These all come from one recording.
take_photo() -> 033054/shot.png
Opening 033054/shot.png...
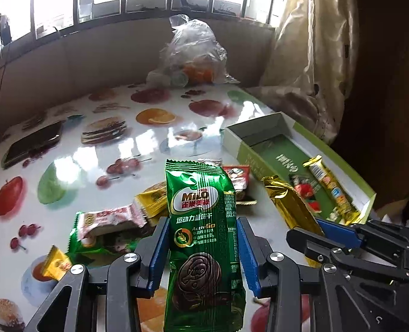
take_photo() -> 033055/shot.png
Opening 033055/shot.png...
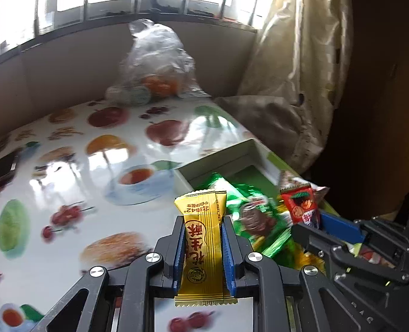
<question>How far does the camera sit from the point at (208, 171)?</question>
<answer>27.0 cm from the camera.</answer>
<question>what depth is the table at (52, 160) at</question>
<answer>24.3 cm or so.</answer>
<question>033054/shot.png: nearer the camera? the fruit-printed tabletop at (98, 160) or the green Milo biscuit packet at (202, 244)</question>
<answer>The green Milo biscuit packet sits closer.</answer>
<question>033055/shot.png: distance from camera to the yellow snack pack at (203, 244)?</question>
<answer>That's 10.4 cm.</answer>
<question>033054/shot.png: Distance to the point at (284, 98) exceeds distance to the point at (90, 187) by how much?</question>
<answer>Around 37.8 cm deeper.</answer>
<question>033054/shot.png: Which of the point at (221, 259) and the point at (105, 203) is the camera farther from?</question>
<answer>That would be the point at (105, 203).</answer>
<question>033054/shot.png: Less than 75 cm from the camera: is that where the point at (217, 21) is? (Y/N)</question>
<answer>Y</answer>
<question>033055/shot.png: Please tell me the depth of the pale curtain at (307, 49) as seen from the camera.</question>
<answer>The depth is 43.5 cm.</answer>
